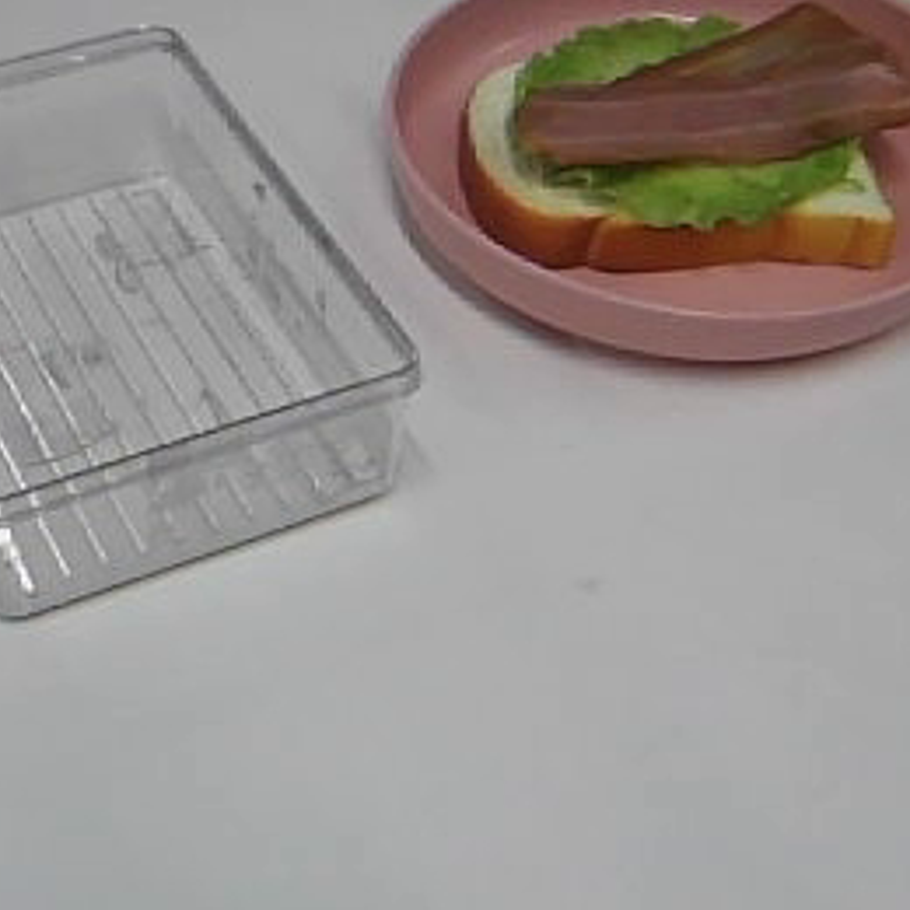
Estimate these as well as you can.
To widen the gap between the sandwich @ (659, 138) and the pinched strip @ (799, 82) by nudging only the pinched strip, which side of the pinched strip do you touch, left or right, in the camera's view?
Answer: Left.
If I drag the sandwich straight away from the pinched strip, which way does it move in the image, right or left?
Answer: Left.
